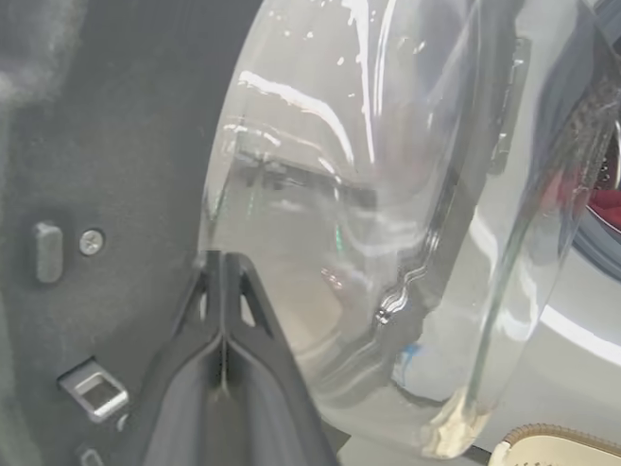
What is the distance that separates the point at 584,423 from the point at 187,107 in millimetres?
574

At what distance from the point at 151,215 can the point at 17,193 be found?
0.034 m

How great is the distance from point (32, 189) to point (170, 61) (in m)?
0.044

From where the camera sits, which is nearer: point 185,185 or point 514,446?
point 185,185

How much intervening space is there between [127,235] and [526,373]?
0.526m

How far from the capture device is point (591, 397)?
0.517 meters

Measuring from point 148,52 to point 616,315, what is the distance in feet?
1.712

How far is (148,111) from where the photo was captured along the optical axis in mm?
104

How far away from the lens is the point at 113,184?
102 millimetres

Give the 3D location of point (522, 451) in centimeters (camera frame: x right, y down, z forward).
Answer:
(21.0, 22.0, 50.2)

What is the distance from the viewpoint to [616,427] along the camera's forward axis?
1.703ft

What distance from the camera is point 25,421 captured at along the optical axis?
0.099 meters

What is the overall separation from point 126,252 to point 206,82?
4.8 centimetres

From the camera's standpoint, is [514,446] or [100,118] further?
[514,446]

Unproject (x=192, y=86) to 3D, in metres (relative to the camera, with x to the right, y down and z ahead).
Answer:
(-0.030, -0.037, 0.113)

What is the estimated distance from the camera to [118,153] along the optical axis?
0.101 metres

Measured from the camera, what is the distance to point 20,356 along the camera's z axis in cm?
9.4

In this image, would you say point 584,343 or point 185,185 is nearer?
point 185,185

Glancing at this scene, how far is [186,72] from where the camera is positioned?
0.360ft

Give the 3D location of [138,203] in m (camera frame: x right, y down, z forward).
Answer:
(-0.042, -0.007, 0.109)

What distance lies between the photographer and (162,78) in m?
0.105
